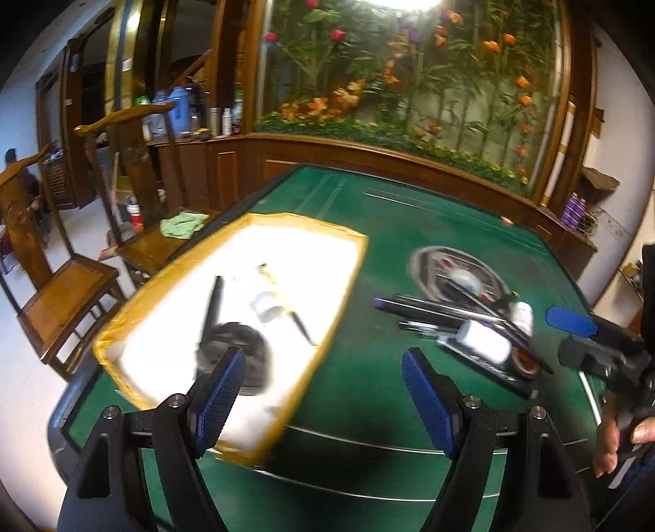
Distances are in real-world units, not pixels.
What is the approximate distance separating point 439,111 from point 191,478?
4.938 ft

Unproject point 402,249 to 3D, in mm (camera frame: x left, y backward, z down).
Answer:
(-128, -392, -53)

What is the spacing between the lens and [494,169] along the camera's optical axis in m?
1.079

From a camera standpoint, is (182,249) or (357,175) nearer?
(182,249)

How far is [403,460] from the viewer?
0.157m

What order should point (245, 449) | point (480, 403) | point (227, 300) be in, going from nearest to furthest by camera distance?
point (480, 403), point (245, 449), point (227, 300)

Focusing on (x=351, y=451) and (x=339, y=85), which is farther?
(x=339, y=85)

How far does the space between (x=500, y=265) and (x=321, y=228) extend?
358 millimetres

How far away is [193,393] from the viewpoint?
74 mm

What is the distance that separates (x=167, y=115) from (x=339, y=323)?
3.514ft

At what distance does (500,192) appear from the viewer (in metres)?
1.076

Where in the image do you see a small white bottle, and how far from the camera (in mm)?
(485,342), 219 mm

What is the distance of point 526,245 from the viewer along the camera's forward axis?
0.507 meters

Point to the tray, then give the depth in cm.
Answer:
(328, 228), 32.8 cm

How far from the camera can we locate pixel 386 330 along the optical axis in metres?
0.263

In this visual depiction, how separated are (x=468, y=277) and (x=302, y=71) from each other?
1.362 meters

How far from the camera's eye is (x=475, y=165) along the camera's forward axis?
1.103 m

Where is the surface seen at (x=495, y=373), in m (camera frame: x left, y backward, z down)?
(-0.185, -0.211, 0.099)

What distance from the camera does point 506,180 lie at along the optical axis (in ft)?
3.536
